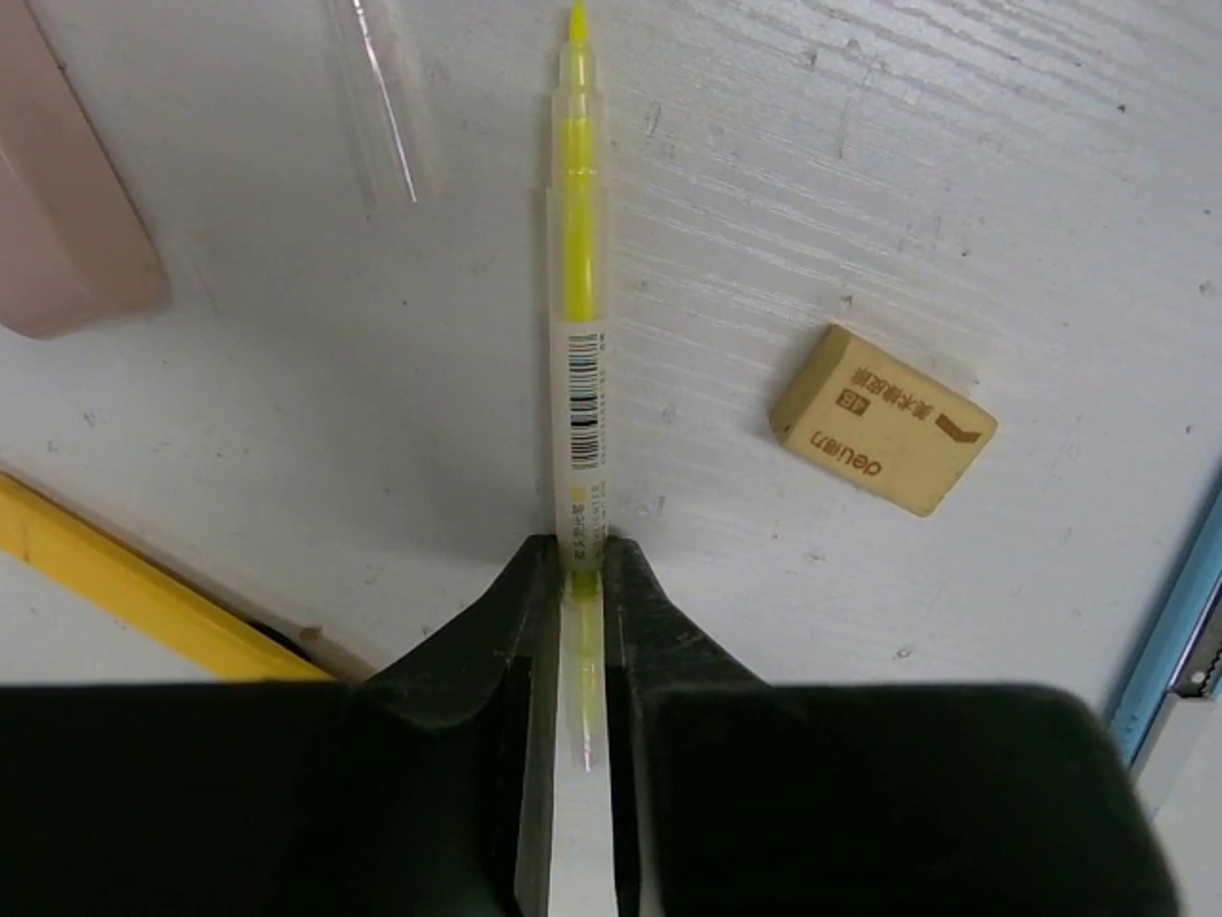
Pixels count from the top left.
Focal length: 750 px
Operator: Looking at this image, is the slim yellow pen at (577, 325) placed to the right or the left of the tan eraser at (883, 419)?
Robot: left
Operator: At a 5 cm opening, is the tan eraser at (883, 419) too wide for the gripper fingers? (Y/N)
Robot: N
